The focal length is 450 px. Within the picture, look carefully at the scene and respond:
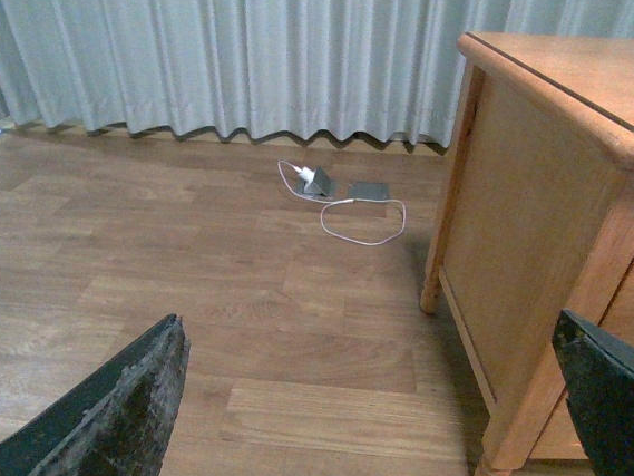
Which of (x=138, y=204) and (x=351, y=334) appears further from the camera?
(x=138, y=204)

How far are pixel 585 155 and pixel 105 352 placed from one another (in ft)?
2.717

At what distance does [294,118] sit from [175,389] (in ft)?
5.437

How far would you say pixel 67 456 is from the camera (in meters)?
0.062

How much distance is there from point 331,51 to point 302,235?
734 millimetres

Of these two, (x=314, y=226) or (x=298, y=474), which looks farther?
(x=314, y=226)

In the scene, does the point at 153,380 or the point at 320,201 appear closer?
the point at 153,380

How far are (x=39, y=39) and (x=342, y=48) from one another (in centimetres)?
108.0

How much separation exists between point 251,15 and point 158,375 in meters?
1.601

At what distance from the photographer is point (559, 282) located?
0.396 meters

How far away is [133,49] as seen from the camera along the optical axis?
1.567 meters

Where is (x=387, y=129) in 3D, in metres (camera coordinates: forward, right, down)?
(1.712, 0.270, -0.415)

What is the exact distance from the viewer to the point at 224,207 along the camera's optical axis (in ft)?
4.312

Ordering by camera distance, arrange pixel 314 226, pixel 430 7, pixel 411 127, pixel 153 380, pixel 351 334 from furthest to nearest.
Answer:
1. pixel 411 127
2. pixel 430 7
3. pixel 314 226
4. pixel 351 334
5. pixel 153 380

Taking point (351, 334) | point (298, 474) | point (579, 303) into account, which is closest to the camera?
point (579, 303)

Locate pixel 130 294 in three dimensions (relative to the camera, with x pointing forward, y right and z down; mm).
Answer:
(972, -406, 124)

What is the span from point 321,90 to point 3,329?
121.2cm

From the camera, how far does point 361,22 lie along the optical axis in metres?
1.491

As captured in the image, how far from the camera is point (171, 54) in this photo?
156.3 centimetres

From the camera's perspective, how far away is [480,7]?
1.437 meters

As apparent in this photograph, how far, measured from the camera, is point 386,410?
73.1 cm

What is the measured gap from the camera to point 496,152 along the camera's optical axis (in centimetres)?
57.3

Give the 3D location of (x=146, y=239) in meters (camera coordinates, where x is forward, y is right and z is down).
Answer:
(1.161, -0.444, 0.003)
